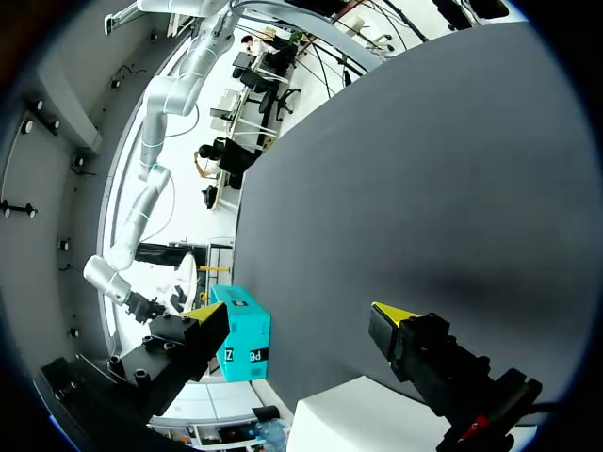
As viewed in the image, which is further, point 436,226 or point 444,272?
point 436,226

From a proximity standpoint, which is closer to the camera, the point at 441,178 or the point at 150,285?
the point at 441,178

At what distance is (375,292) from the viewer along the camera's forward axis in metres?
0.309

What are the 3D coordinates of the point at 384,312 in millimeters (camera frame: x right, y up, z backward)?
(42, -40, -86)

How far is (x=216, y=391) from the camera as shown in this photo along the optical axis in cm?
224.5

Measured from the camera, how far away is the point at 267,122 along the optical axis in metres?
3.666

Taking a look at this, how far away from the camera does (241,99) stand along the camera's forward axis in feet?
9.751

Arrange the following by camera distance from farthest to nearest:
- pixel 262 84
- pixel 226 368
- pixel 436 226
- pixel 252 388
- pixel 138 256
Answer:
pixel 252 388 → pixel 262 84 → pixel 138 256 → pixel 226 368 → pixel 436 226

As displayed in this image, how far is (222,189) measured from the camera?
3050 mm

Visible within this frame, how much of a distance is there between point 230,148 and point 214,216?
1.302 meters

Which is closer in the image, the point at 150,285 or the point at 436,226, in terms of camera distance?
the point at 436,226

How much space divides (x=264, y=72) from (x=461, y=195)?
4356mm

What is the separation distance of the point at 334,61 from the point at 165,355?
2.974 meters

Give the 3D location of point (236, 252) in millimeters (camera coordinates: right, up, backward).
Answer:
(-376, -129, -1131)

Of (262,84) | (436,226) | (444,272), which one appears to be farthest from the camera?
(262,84)

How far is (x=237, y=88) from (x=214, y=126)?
1.230 metres

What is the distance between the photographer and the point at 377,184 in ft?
1.111

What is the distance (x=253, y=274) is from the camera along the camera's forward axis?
80.9cm

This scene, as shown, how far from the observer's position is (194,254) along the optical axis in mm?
2515

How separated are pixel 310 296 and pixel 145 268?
334.5 cm

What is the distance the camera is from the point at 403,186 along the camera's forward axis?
28.9 centimetres

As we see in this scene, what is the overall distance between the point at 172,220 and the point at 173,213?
0.412ft

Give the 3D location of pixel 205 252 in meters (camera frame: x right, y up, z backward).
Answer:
(-1.390, -0.323, -2.713)
